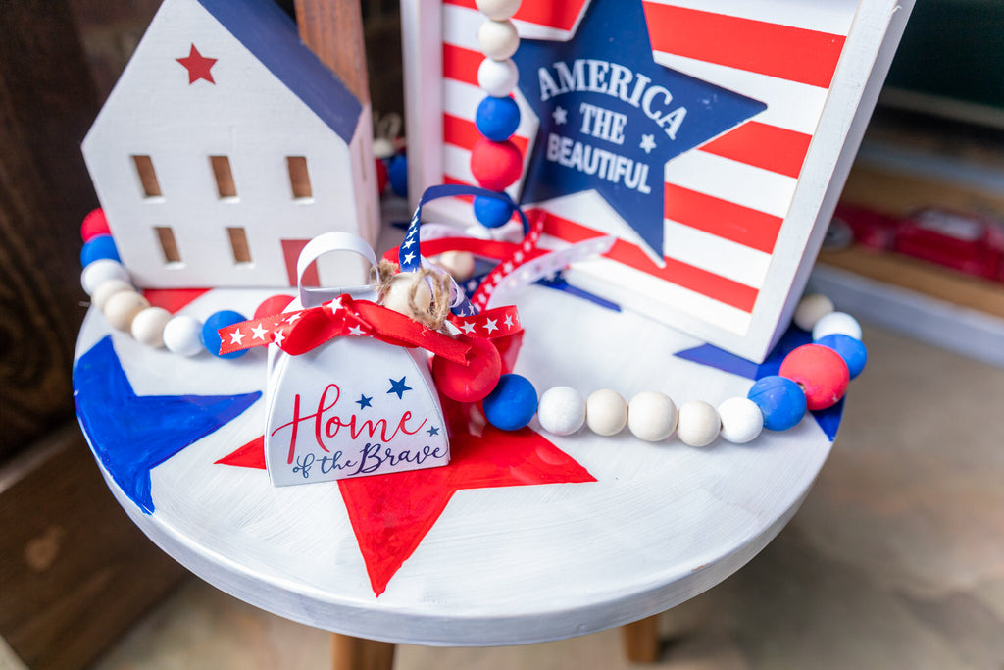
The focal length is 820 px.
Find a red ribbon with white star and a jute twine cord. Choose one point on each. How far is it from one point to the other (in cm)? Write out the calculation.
Red ribbon with white star: pixel (364, 325), depth ≈ 30.3 cm
Jute twine cord: pixel (421, 277), depth ≈ 31.5 cm
Difference across the image ≈ 2.7 cm
Depth difference = 31.5 - 30.3 = 1.2 cm
Distance = √(difference across the image² + depth difference²) = √(2.7² + 1.2²) = 3.0 cm
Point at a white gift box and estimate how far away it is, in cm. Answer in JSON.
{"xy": [349, 398], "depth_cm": 32.2}
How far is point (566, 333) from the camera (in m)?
0.425
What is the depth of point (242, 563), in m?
0.310
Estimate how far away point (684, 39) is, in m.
0.369
